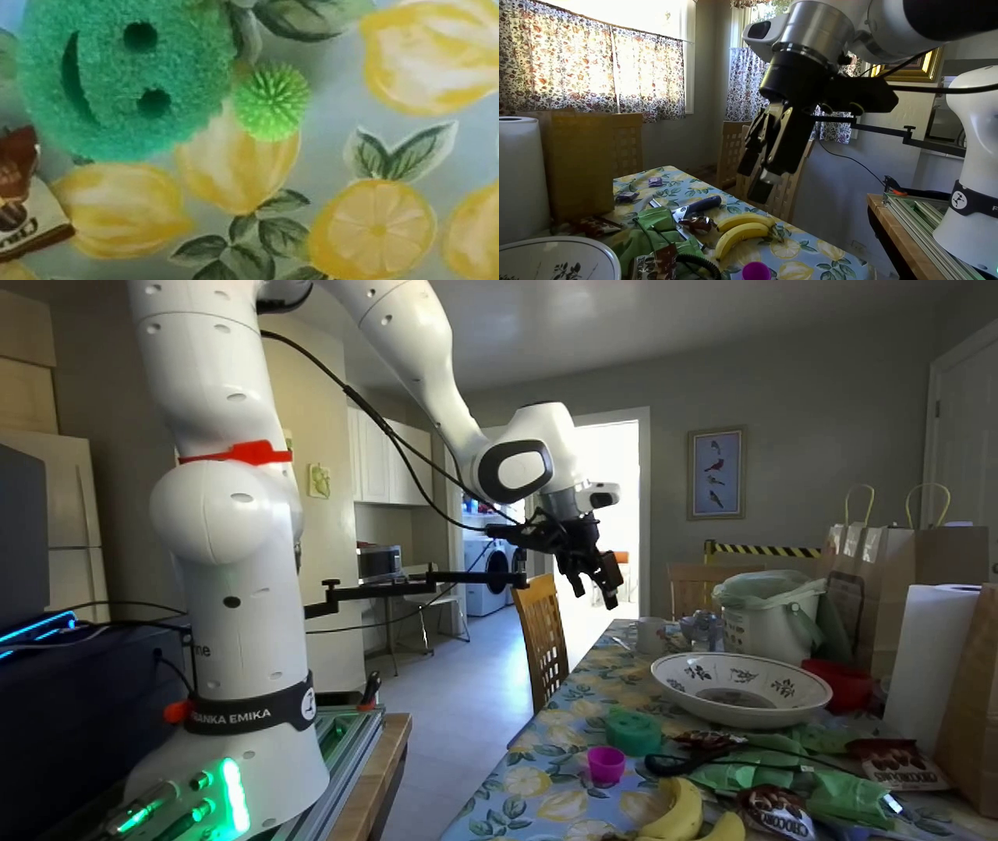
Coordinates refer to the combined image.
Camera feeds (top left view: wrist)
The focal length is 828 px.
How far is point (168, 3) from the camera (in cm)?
34.8
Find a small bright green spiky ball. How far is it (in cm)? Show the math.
Position in the image: (272, 102)
Edges: (242, 125), (304, 77)
Apparent span = sqrt((304 - 242)^2 + (125 - 77)^2) = 78 px
Real span ≈ 3.7 cm
Depth = focal length * real span / apparent span = 828 * 3.7 / 78 = 39.3 cm
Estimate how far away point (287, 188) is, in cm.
46.3
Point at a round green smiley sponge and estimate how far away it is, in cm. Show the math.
Position in the image: (121, 53)
Edges: (16, 78), (228, 15)
Apparent span = sqrt((228 - 16)^2 + (78 - 15)^2) = 221 px
Real span ≈ 9.7 cm
Depth = focal length * real span / apparent span = 828 * 9.7 / 221 = 36.3 cm
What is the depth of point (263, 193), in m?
0.466
